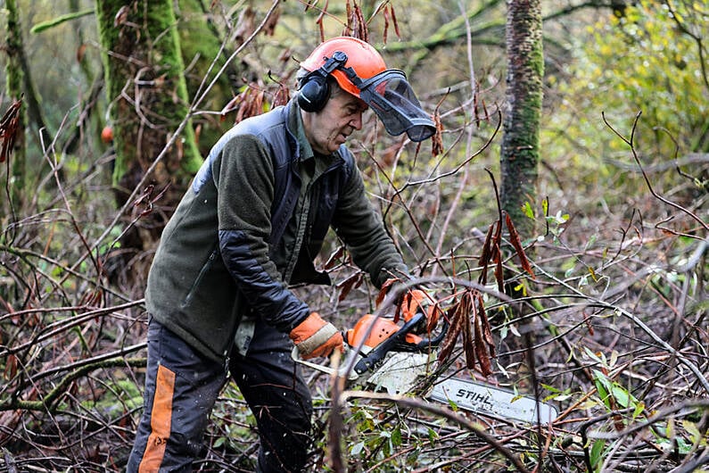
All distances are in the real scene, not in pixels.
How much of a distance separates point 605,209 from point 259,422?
436cm

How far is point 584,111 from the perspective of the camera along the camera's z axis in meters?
8.45

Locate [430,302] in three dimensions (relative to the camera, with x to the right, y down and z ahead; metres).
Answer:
(0.32, 0.28, 2.85)

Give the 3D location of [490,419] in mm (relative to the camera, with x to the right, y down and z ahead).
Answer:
(620, 838, 3076)

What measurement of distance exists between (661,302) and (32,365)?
420 centimetres

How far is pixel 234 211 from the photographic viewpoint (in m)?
2.66

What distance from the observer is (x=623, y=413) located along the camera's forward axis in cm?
239

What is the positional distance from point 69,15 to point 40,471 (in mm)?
4813

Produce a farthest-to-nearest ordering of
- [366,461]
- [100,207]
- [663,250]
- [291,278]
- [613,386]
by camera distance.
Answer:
1. [100,207]
2. [663,250]
3. [291,278]
4. [366,461]
5. [613,386]

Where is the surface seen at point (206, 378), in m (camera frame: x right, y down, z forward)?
(-0.64, 0.62, 2.91)

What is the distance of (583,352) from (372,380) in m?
0.94

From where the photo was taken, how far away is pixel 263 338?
3.12m

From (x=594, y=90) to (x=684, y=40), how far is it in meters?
1.38

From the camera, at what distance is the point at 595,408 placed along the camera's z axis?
9.98 feet

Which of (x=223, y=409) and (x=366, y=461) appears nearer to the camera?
(x=366, y=461)

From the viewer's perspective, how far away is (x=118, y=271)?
5973 millimetres

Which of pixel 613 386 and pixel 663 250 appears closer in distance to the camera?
pixel 613 386

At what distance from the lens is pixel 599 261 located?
5840 mm

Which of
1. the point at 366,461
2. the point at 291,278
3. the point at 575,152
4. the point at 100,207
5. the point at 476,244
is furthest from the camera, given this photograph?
the point at 575,152

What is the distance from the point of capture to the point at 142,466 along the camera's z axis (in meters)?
2.68

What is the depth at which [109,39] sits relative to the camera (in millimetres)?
5820

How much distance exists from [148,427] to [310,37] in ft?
20.8

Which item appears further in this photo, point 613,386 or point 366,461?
point 366,461
